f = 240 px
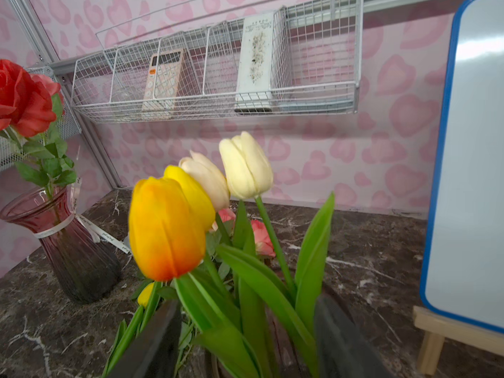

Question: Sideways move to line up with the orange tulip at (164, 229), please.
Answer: Should be 3.4cm to the left.

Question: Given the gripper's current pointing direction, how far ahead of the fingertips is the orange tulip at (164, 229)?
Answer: The orange tulip at (164, 229) is 1.8cm ahead.

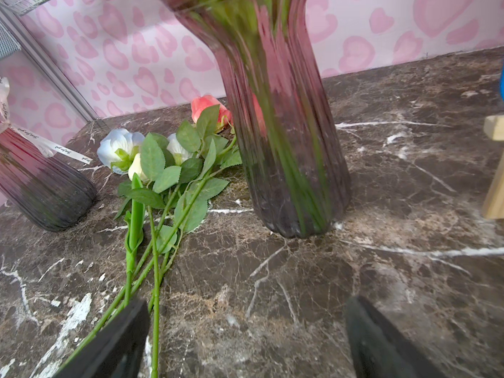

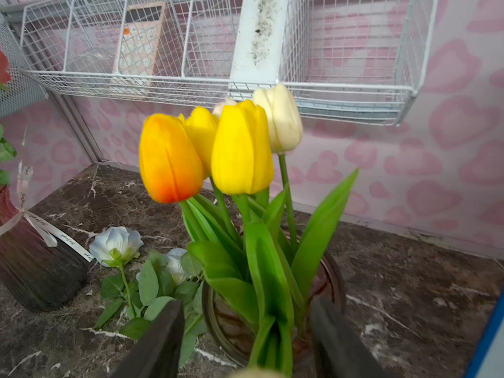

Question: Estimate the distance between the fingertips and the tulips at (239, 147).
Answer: About 6.5cm.

